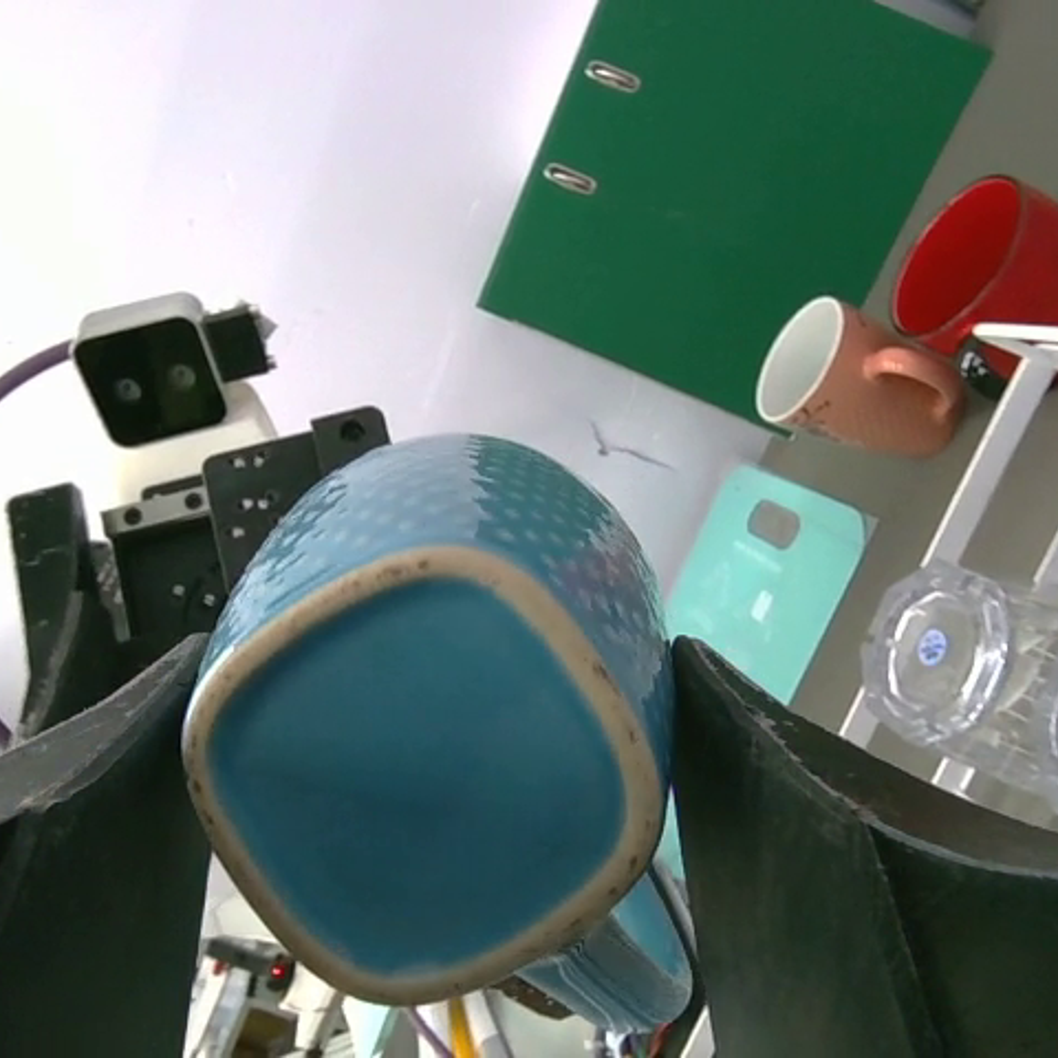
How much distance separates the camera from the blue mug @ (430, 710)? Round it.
10 centimeters.
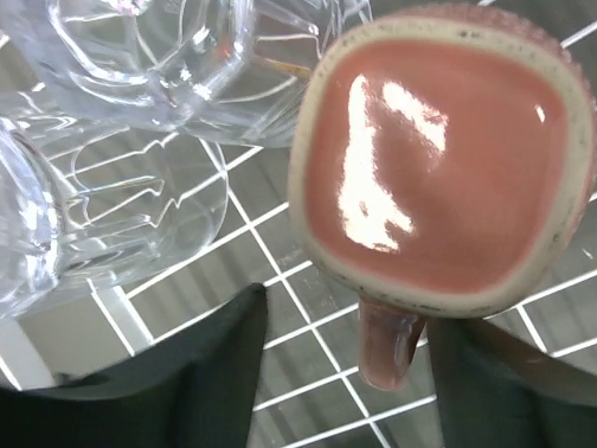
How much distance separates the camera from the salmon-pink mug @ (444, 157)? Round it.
8 centimeters.
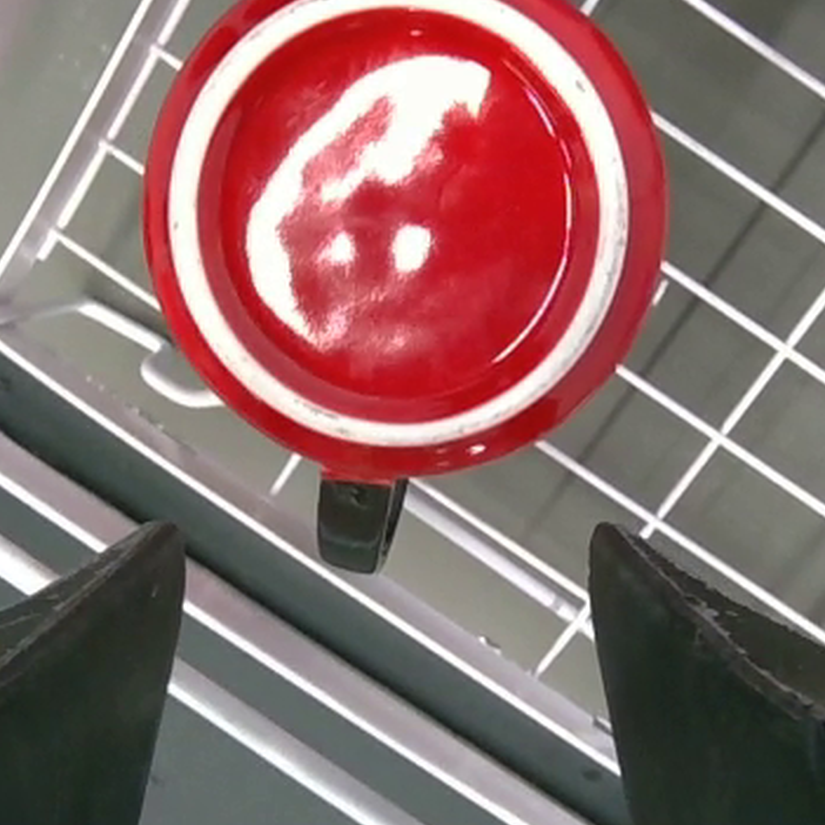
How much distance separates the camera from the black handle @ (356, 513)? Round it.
17 centimeters.
